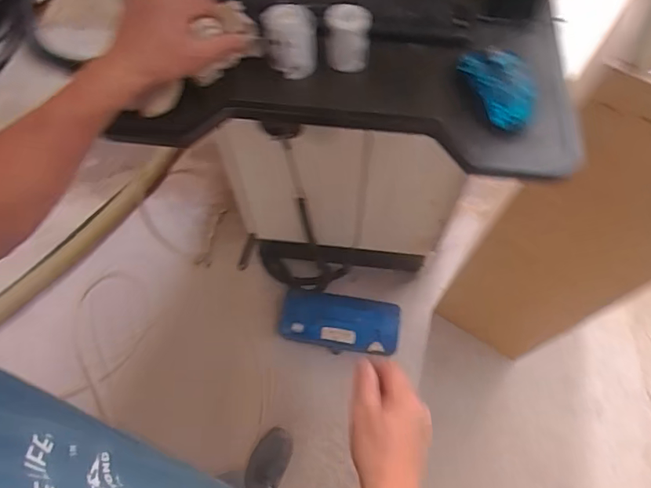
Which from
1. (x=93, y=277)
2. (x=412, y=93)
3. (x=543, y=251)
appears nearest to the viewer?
(x=412, y=93)

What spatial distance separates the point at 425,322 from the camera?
1634mm

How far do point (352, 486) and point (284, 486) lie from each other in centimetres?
18.8

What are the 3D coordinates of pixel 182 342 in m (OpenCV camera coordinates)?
(-0.449, 0.308, 1.536)

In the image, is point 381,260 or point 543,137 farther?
point 381,260

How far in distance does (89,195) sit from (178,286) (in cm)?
48.7

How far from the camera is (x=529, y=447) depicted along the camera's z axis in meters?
1.41

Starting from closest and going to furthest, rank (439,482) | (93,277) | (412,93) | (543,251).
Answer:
(412,93) < (543,251) < (439,482) < (93,277)

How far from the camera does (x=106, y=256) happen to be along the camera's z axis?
1.63 m

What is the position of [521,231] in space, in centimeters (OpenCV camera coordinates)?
(42.4, -2.9, 104.0)

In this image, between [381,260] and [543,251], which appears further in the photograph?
[381,260]

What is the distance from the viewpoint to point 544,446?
4.573 feet

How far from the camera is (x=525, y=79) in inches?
20.70

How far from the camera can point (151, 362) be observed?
1.50m

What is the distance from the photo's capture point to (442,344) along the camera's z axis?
1613mm

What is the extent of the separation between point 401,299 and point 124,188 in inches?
42.08

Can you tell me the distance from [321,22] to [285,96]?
103 mm

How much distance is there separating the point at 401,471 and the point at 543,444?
3.829ft

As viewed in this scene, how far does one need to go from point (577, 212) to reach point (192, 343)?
116.8 cm

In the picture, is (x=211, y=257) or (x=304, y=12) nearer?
(x=304, y=12)

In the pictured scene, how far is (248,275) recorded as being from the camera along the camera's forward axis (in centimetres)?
163.7

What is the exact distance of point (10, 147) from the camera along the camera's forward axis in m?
0.48

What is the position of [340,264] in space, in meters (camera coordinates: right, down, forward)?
(0.049, 0.066, 1.630)
